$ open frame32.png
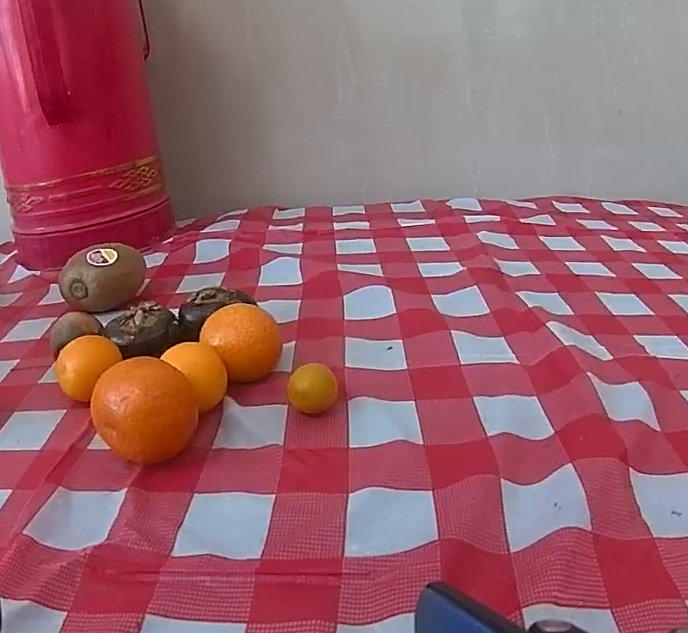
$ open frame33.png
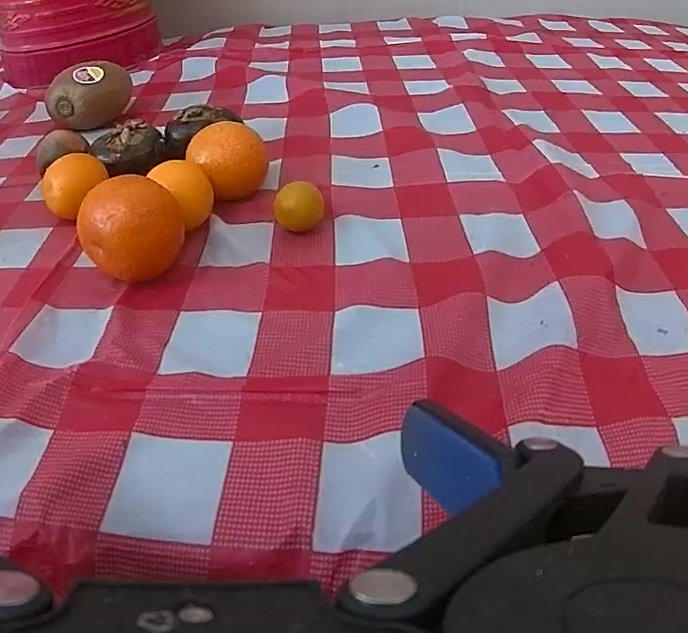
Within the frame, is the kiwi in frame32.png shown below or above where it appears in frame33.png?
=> below
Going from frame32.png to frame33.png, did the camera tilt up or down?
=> down
